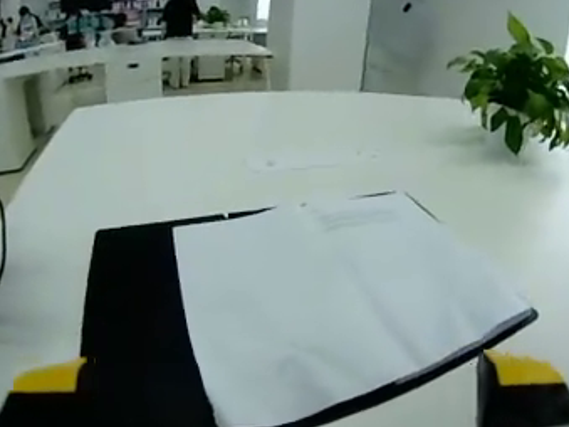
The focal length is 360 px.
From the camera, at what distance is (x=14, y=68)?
1.986 meters

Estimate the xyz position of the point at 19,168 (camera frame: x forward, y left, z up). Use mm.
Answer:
(2085, 1984, 314)

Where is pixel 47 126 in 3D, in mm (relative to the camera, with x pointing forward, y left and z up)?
(2688, 2209, 786)

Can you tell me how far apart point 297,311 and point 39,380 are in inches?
11.17

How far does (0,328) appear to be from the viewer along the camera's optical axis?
0.904 ft

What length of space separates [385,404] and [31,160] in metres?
2.943

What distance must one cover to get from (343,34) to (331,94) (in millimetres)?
1960

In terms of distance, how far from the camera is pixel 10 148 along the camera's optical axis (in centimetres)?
193.1

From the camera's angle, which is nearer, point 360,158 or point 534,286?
point 534,286

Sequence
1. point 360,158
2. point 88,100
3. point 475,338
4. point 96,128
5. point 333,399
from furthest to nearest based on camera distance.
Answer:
point 88,100 → point 96,128 → point 360,158 → point 475,338 → point 333,399

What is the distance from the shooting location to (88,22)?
4115 mm

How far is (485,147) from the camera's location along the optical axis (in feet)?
2.853

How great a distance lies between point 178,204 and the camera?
0.513 m

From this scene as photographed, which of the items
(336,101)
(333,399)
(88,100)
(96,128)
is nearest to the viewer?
(333,399)

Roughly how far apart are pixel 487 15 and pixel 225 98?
2488mm

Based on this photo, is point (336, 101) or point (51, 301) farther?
point (336, 101)

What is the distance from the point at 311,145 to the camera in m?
0.746

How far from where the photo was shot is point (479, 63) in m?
0.842

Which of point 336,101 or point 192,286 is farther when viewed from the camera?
point 336,101

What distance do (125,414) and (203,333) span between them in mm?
111

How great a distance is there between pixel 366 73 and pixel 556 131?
3.274 metres

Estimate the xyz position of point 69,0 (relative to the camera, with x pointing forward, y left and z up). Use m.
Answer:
(3.976, 3.335, 3.243)

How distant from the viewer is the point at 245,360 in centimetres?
29.3
